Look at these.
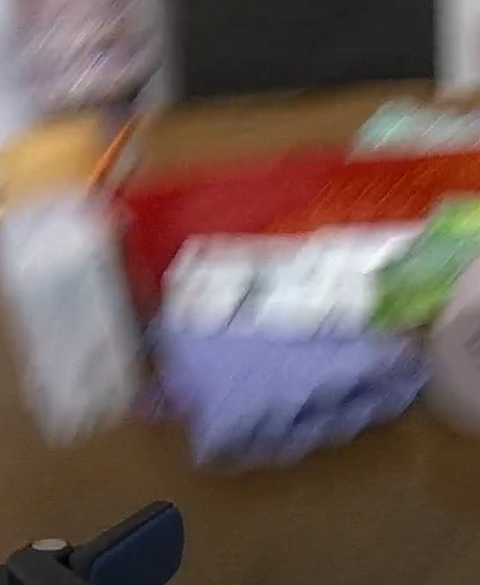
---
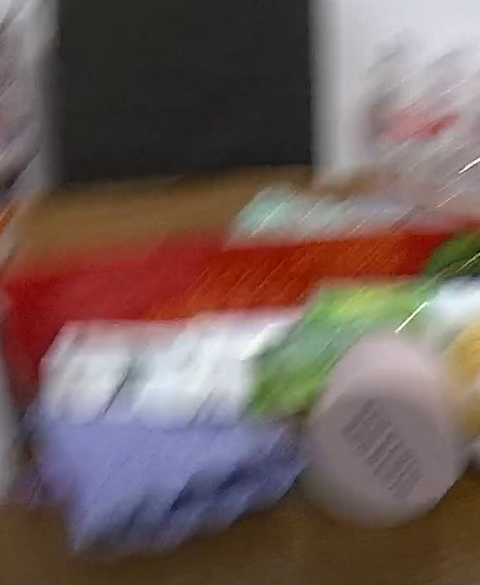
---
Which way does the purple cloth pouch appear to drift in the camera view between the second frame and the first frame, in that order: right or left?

right

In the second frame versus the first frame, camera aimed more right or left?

right

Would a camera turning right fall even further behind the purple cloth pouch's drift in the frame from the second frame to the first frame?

no

